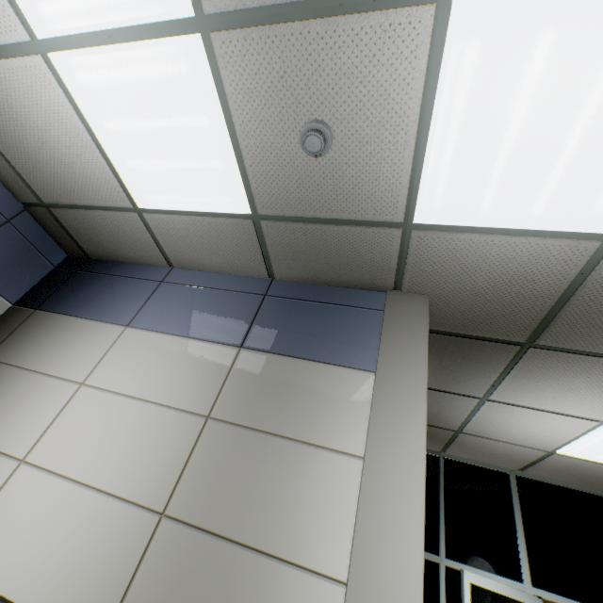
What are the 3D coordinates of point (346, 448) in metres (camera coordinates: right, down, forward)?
(0.24, 0.79, 1.61)

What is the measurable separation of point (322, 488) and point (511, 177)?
1.78m

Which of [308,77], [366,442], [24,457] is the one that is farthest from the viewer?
[24,457]

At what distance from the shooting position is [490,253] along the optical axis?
1.80m

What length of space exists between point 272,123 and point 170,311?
63.5 inches

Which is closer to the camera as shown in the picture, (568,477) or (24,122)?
(24,122)

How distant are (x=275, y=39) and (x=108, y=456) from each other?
231 centimetres

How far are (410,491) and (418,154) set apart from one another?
164cm

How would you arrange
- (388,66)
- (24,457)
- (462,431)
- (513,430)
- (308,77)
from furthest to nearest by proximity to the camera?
(462,431) → (513,430) → (24,457) → (308,77) → (388,66)

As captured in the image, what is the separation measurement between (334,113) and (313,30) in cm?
32

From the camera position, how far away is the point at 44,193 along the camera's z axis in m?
2.50

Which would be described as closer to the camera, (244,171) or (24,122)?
(244,171)

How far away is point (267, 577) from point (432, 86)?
7.35ft

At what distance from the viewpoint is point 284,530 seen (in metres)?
1.41

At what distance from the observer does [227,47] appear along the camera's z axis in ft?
4.52

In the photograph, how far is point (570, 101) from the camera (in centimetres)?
120

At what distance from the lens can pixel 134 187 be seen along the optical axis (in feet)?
7.14

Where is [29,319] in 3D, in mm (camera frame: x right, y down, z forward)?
(-2330, 157, 2584)

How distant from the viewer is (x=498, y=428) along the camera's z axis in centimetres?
343

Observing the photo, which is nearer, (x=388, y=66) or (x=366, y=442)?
(x=388, y=66)

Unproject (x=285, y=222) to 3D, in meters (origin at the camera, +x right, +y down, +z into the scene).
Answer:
(-0.11, -0.53, 2.05)

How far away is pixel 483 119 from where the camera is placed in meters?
1.32

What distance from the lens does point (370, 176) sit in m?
1.65
